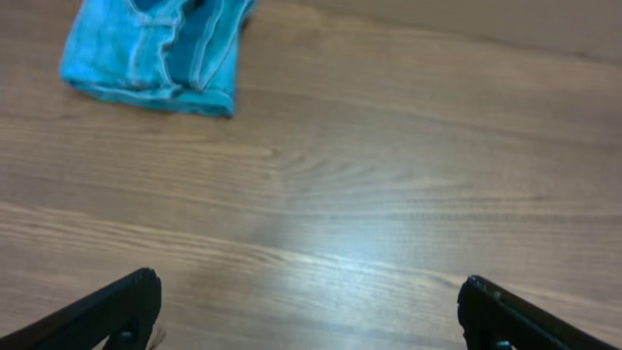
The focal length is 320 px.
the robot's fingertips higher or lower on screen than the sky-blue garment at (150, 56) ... Lower
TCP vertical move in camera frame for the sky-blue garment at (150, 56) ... Up
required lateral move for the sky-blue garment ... Left
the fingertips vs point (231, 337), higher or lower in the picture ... Higher
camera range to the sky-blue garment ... 35 cm
